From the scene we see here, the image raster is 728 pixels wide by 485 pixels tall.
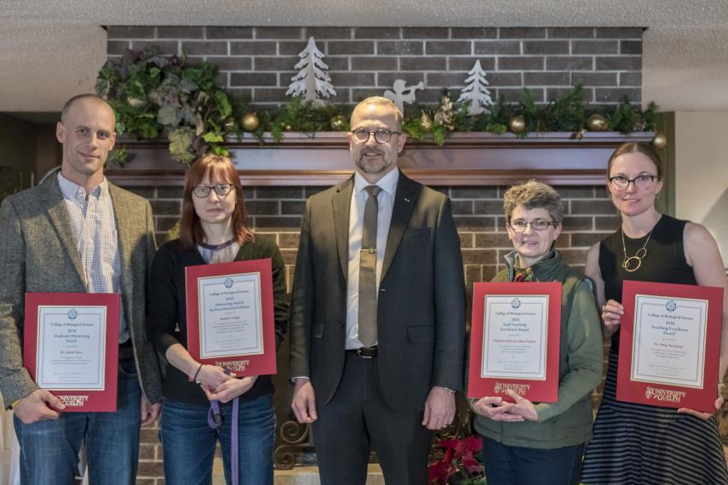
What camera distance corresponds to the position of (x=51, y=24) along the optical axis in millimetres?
3514

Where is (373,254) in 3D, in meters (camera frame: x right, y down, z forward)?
(0.03, 0.04, 2.27)

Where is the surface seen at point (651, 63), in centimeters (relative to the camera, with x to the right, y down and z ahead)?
(184, -115, 447)

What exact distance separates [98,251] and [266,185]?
1.21 meters

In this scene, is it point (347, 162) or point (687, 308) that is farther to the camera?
point (347, 162)

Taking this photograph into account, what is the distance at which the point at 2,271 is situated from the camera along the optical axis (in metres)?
2.23

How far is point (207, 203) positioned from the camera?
7.50 ft

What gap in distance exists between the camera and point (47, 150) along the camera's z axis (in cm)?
757

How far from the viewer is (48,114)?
6898 mm

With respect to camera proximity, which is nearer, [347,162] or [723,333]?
[723,333]

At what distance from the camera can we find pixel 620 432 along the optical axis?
221cm

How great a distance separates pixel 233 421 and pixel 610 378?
48.7 inches

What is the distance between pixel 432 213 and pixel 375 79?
1.46 meters

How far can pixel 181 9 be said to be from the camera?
129 inches

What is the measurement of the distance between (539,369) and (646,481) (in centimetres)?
50

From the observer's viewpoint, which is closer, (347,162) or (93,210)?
(93,210)

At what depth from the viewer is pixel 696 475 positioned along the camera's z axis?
209 cm

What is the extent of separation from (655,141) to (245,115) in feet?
6.51

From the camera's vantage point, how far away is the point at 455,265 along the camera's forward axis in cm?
226

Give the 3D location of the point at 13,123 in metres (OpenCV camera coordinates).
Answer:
(-3.55, -1.20, 7.06)

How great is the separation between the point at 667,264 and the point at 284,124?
1.88 m
